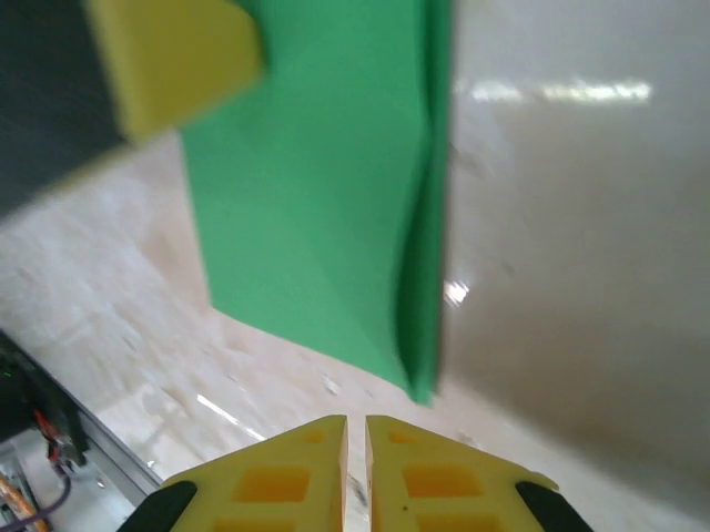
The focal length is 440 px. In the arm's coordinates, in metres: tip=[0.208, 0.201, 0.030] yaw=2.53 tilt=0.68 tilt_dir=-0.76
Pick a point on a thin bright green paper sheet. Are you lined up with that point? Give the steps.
Thin bright green paper sheet: at (316, 171)
Spot straight below the gripper: (413, 385)
Offset right in the picture ≈ -0.029 m
Offset up in the picture ≈ 0.052 m
Picture right, in the arm's axes = (cos(yaw), sin(yaw)) = (cos(2.53), sin(2.53)) = (-0.819, 0.574)
Picture up, in the arm's axes = (-sin(yaw), cos(yaw)) = (-0.574, -0.819)
Move = offset right × picture right + offset up × picture up = -0.029 × (-0.819, 0.574) + 0.052 × (-0.574, -0.819) = (-0.006, -0.059) m
New position = tip + move = (0.208, 0.201) + (-0.006, -0.059) = (0.202, 0.142) m
Length of the move = √((-0.006)² + (-0.059)²) = 0.059 m
Lined up (within 0.02 m)? 0.059 ≥ 0.02, so no
